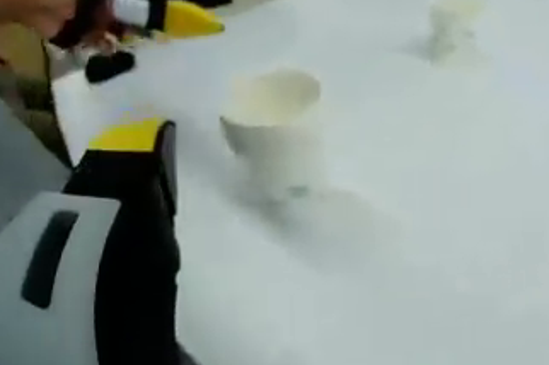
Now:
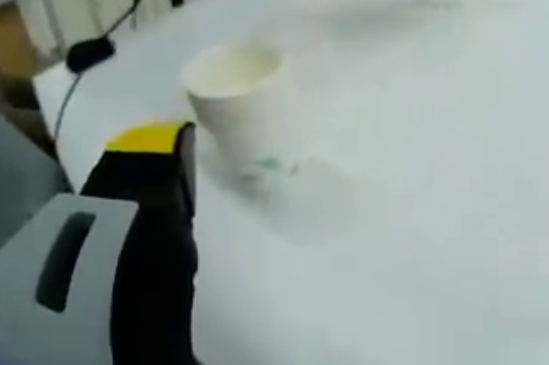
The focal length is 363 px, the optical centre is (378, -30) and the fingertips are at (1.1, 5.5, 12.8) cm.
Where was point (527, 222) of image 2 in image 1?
[542, 254]
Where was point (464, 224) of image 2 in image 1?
[483, 256]
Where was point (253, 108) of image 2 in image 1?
[289, 142]
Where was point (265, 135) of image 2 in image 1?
[298, 166]
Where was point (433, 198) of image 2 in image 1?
[455, 231]
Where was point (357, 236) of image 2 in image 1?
[379, 264]
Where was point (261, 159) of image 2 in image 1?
[290, 187]
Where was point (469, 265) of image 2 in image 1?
[486, 294]
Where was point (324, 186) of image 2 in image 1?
[349, 214]
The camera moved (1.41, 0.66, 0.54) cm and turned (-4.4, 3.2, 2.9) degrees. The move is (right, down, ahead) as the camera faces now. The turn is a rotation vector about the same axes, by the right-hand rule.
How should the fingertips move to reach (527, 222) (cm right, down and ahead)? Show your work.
In image 1: (542, 254)
Lens distortion: too large to triangulate
Depth by eye ≈ 18.3 cm
Right of the camera ≈ 9.9 cm
Down from the camera ≈ 16.8 cm
Offset = (right, down, depth) - fingertips = (9.9, 16.8, 18.3) - (1.1, 5.5, 12.8) = (8.8, 11.3, 5.5) cm
Would the fingertips close on that exact spot? no
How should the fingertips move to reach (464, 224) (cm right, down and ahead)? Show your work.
In image 1: (483, 256)
Lens distortion: too large to triangulate
Depth by eye ≈ 19.4 cm
Right of the camera ≈ 5.7 cm
Down from the camera ≈ 17.0 cm
Offset = (right, down, depth) - fingertips = (5.7, 17.0, 19.4) - (1.1, 5.5, 12.8) = (4.6, 11.5, 6.6) cm
Would the fingertips close on that exact spot? no
